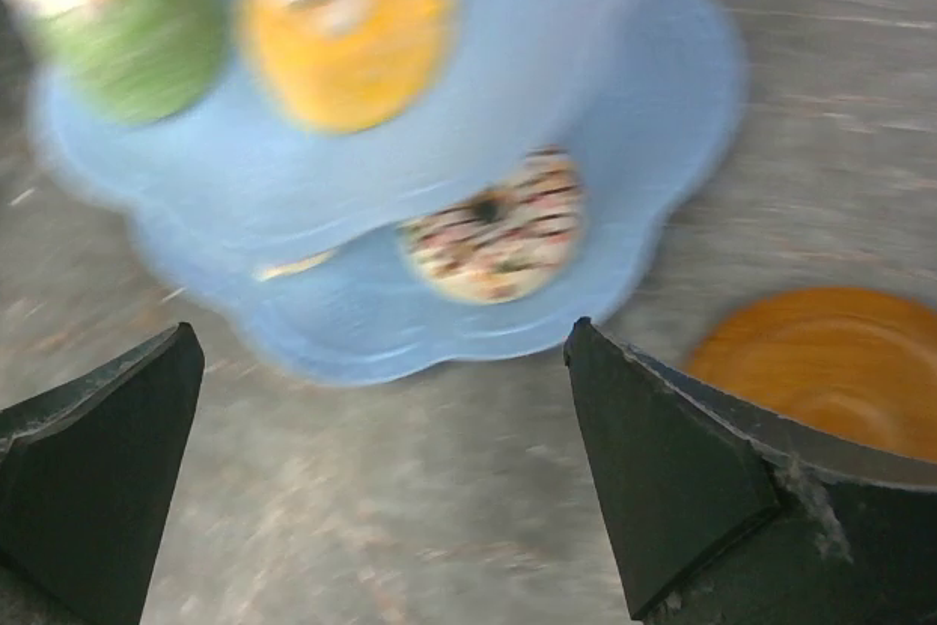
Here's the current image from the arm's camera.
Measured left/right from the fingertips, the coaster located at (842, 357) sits 159 millimetres to the right.
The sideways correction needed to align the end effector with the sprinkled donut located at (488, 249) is 37 millimetres to the right.
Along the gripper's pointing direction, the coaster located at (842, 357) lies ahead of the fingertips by 36 millimetres.
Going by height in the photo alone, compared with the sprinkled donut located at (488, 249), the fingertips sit lower.
